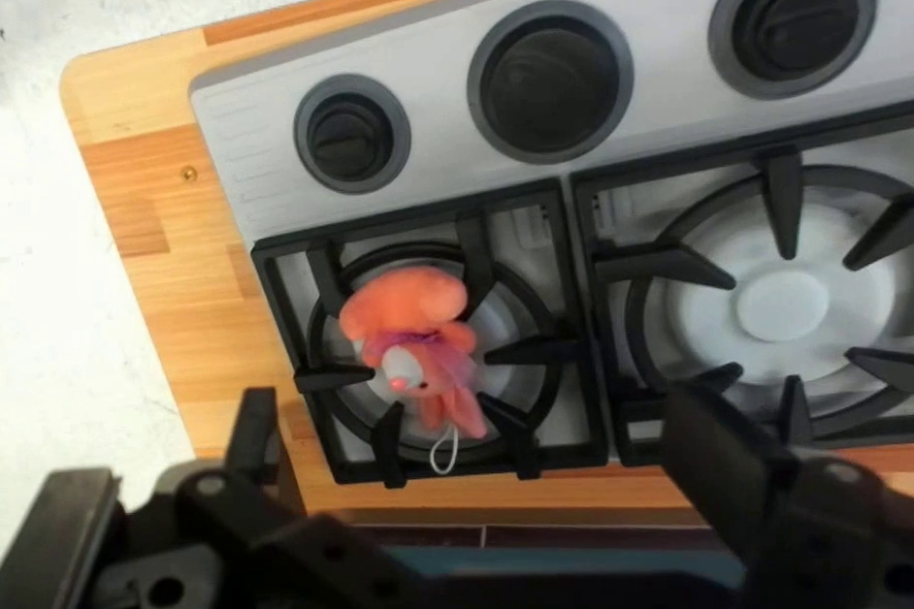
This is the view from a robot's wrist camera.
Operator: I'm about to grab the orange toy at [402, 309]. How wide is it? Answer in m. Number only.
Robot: 0.044
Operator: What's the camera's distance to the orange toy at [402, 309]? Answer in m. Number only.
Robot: 0.288
